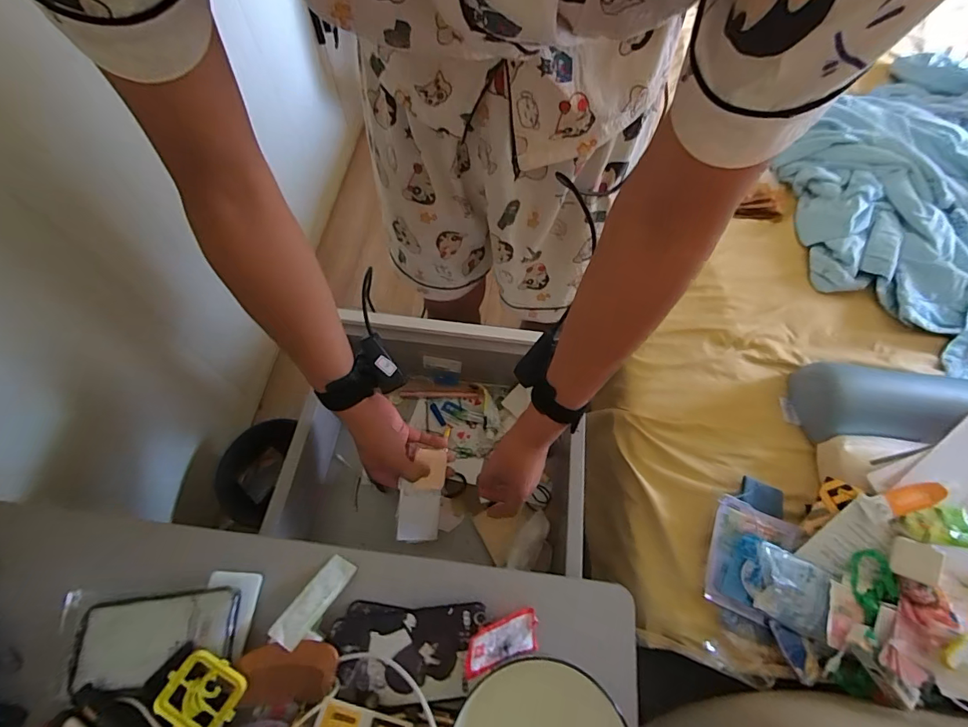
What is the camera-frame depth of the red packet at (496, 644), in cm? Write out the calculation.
Edge pixels: (464, 660), (537, 625)
Physical size across the view ≈ 7.8 cm
Size in pixels = √((537 - 464)² + (660 - 625)²) = 81 px
Focal length ≈ 440 px
Depth = focal length · physical size / size in pixels = 440 · 7.8 / 81 = 42.4 cm
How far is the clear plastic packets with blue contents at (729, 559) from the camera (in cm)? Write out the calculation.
Edge pixels: (762, 512), (721, 607)
Physical size across the view ≈ 14.2 cm
Size in pixels = √((762 - 721)² + (607 - 512)²) = 103 px
Depth = focal length · physical size / size in pixels = 440 · 14.2 / 103 = 60.7 cm
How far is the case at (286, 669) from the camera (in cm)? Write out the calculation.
Edge pixels: (235, 664), (338, 654)
Physical size across the view ≈ 9.6 cm
Size in pixels = √((338 - 235)² + (664 - 654)²) = 103 px
Depth = focal length · physical size / size in pixels = 440 · 9.6 / 103 = 41.0 cm
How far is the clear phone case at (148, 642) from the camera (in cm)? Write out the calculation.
Edge pixels: (73, 651), (235, 630)
Physical size across the view ≈ 15.6 cm
Size in pixels = √((235 - 73)² + (651 - 630)²) = 163 px
Depth = focal length · physical size / size in pixels = 440 · 15.6 / 163 = 42.1 cm
